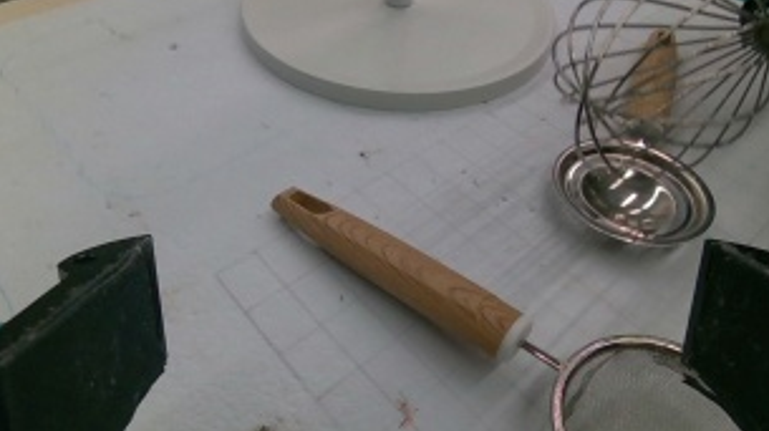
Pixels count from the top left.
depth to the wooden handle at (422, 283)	206 mm
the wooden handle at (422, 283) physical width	19 mm
